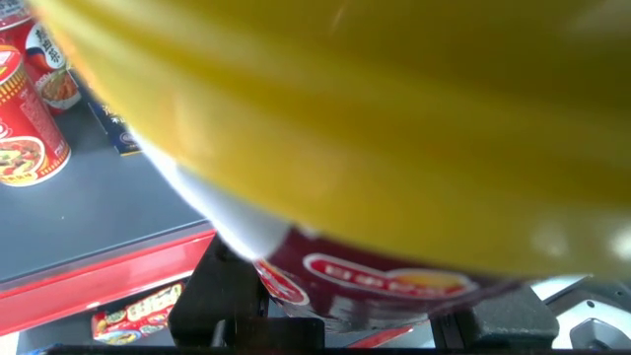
How far is the spot at pixel [18, 257] away from the spot at pixel [95, 120]?
A. 0.167 m B. 0.305 m
A

How far is the spot at pixel [117, 267] located from the spot at pixel [101, 328]?
A. 0.368 m B. 0.818 m C. 0.549 m D. 0.247 m
A

I need the actual distance from the spot at pixel [75, 289] to the spot at pixel [49, 163], not the on-screen one.
A. 0.268 m B. 0.126 m C. 0.570 m
B

Give the depth of the spot at pixel [18, 257] relative to the camera.
A. 0.065 m B. 0.266 m C. 0.541 m D. 0.131 m
B

Please compare the spot at pixel [95, 120] and the spot at pixel [49, 163] and say which is nearer to the camera.
A. the spot at pixel [49, 163] B. the spot at pixel [95, 120]
A

